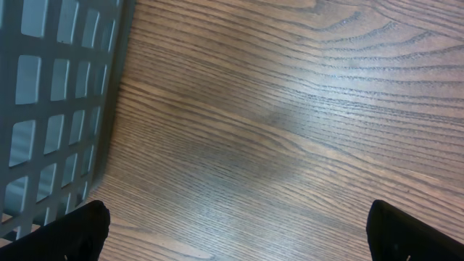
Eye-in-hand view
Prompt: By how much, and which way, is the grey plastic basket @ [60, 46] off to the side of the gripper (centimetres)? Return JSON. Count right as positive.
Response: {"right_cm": -10.2}

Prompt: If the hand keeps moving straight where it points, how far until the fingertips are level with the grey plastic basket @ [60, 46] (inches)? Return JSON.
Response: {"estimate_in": 3.0}

